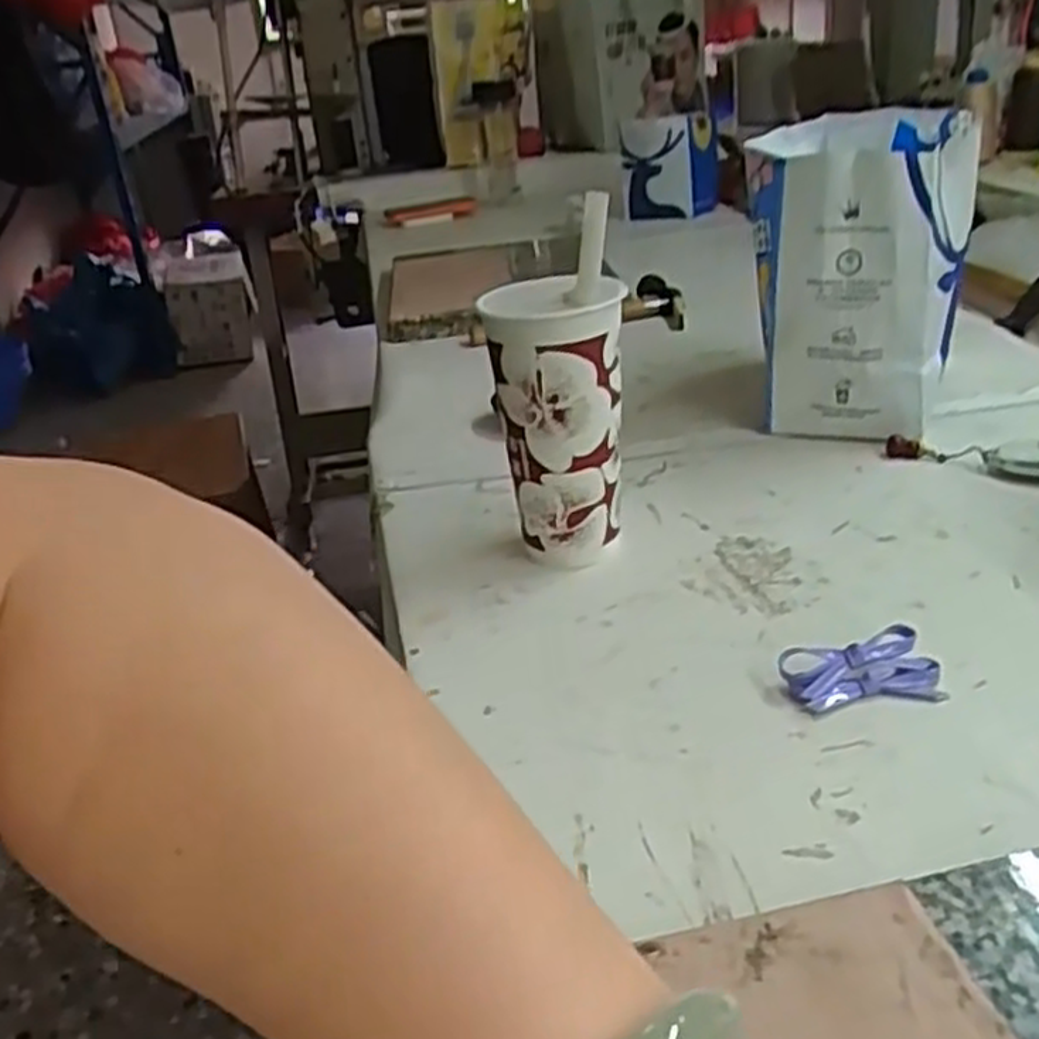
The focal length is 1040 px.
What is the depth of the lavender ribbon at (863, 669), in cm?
51.6
